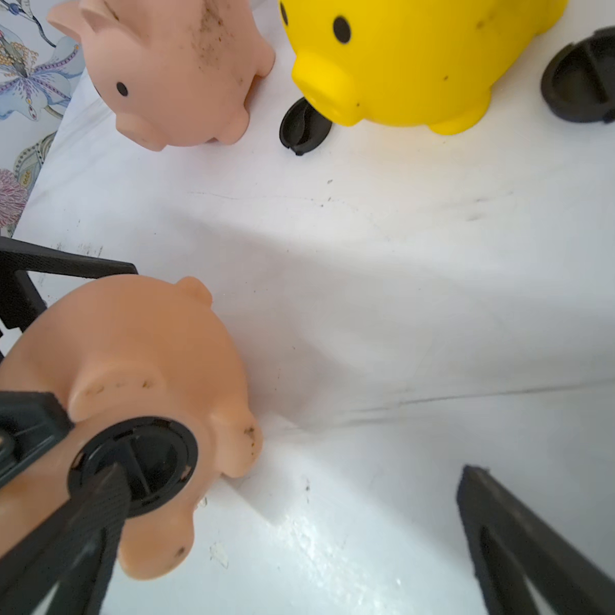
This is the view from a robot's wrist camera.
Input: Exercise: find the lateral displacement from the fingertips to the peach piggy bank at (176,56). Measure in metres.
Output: left by 0.064
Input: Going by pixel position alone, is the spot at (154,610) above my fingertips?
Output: no
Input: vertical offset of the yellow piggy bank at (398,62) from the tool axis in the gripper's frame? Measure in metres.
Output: up by 0.101
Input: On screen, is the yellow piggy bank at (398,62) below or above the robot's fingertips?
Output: above
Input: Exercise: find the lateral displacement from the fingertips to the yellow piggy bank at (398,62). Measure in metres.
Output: right by 0.035
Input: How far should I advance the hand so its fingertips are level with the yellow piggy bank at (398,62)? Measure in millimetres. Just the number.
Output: 72
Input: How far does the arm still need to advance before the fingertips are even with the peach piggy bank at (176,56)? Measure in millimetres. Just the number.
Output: 160
